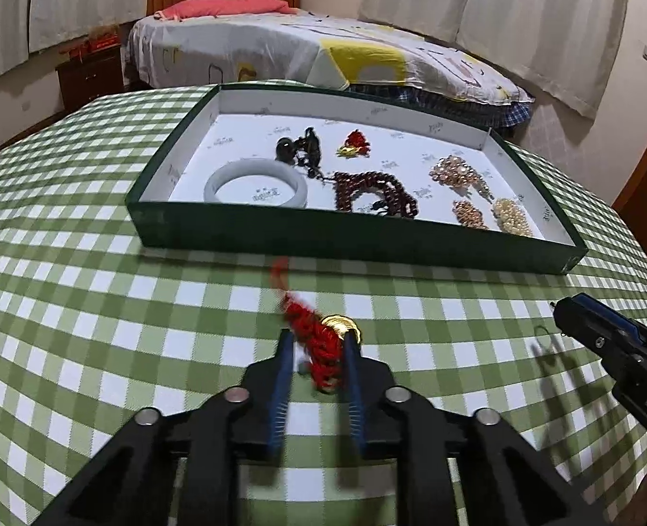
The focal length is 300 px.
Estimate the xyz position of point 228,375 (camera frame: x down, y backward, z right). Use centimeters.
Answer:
(4.7, -11.4, -4.0)

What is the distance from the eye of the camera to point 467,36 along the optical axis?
114.7 cm

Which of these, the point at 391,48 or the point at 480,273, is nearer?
the point at 480,273

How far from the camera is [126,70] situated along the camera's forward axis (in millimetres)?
1426

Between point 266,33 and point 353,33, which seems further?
point 353,33

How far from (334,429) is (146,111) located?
36.8 cm

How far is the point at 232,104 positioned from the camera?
0.884 ft

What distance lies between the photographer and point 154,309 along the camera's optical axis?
0.127 m

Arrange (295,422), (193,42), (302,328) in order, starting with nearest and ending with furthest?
(295,422) → (302,328) → (193,42)

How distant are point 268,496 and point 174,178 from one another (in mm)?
197

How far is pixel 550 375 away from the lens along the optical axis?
0.429 feet

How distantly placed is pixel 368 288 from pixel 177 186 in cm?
14.7

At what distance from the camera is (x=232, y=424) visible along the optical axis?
6.6 centimetres

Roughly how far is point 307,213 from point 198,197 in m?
0.091

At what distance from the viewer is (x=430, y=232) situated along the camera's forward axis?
0.148 metres

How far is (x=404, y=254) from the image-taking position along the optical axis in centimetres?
16.3

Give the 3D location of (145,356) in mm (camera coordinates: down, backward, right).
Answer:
(42, -111, -80)

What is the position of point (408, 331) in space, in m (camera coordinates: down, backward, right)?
(0.034, -0.141, 0.042)

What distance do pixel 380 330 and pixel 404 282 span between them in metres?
0.036

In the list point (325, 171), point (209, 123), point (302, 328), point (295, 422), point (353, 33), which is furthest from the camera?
point (353, 33)

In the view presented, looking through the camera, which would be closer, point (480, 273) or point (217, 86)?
point (480, 273)

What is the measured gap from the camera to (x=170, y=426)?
2.54 inches

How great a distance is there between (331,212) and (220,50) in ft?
2.394
